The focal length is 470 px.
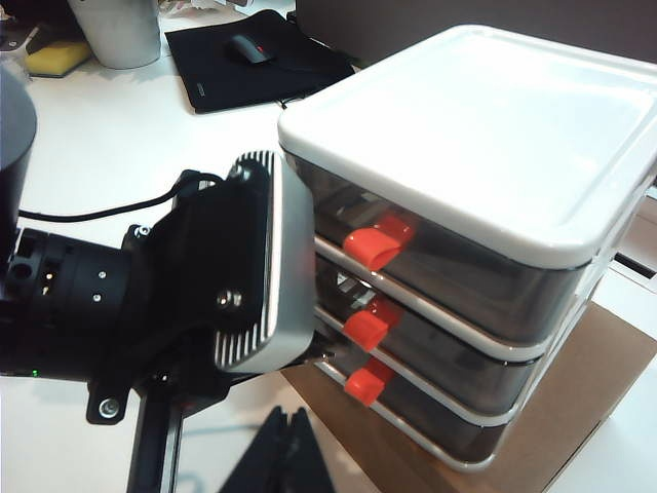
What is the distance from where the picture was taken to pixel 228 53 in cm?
88.1

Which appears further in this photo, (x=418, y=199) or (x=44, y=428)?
(x=44, y=428)

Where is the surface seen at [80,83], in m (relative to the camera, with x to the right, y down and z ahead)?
(-0.459, -0.291, 0.848)

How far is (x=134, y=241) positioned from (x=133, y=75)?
2.596ft

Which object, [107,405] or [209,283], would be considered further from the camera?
[107,405]

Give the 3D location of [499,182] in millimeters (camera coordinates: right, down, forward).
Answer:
(56, -21, 158)

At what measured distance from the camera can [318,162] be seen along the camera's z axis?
0.597 feet

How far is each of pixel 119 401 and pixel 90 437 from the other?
0.694 feet

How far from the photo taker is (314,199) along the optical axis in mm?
199

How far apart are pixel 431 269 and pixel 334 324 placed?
79 millimetres

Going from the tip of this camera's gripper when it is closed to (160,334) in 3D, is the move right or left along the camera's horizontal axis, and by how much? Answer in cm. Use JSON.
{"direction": "left", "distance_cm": 5.5}

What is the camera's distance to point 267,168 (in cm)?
15.0

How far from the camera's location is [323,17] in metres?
0.902

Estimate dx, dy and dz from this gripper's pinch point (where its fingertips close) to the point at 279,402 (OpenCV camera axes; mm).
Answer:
(-34, 87, 275)

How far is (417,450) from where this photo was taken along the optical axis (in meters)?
0.257

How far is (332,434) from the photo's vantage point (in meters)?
0.350

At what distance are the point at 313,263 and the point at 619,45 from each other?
0.528m

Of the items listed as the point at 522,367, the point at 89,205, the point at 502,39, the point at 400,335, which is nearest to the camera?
the point at 522,367

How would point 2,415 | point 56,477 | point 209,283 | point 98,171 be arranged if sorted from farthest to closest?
point 98,171 → point 2,415 → point 56,477 → point 209,283

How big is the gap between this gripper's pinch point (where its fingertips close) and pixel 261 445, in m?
0.011

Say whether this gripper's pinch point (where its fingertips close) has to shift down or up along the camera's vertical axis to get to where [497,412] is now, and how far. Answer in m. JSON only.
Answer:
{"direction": "down", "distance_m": 0.034}

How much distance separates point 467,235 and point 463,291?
0.097 ft

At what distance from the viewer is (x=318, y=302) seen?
0.245 metres

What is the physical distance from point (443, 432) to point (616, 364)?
13.0 centimetres

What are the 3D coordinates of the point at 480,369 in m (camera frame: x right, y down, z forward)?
(0.059, 0.050, 0.189)

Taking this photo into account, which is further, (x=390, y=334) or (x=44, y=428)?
(x=44, y=428)

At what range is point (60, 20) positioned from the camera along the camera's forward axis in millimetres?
937
